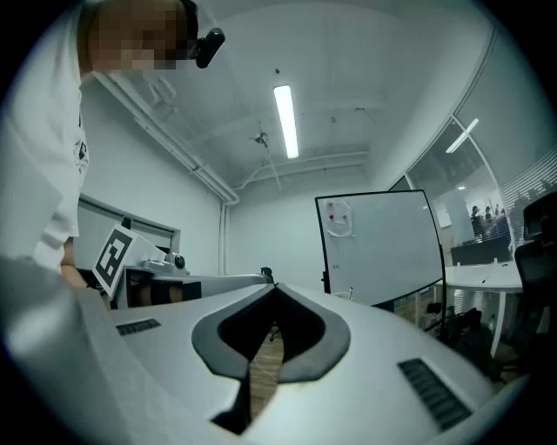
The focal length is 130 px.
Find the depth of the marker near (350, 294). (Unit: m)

I'd say 0.73 m.

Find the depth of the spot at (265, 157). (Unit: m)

I'd say 2.97 m.

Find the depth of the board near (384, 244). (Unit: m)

I'd say 0.85 m.

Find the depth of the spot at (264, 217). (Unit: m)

I'd say 3.13 m.

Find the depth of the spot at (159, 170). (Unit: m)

I'd say 1.54 m.

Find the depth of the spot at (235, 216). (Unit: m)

I'd say 3.27 m.

